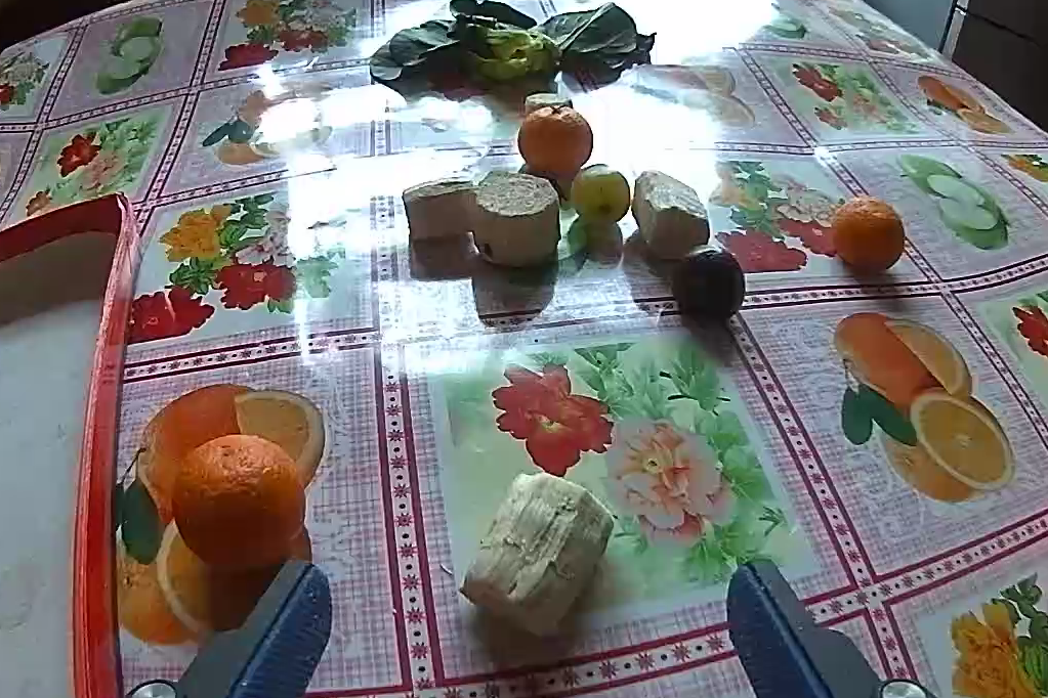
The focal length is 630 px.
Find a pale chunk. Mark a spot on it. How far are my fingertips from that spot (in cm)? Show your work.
Where the fingertips would meet: pixel (526, 565), depth ~ 13.1 cm
Pale chunk: pixel (539, 569), depth ~ 13.7 cm
Forward = object depth - fingertip depth = 13.7 - 13.1 = 0.6 cm
Right of the fingertips ~ 0.3 cm
Down from the fingertips ~ 0.3 cm
Total distance = sqrt(forward**2 + right**2 + down**2) = sqrt(0.6**2 + 0.3**2 + 0.3**2) = 0.7 cm
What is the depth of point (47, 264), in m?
0.222
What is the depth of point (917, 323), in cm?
23.2
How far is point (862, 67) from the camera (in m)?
0.388
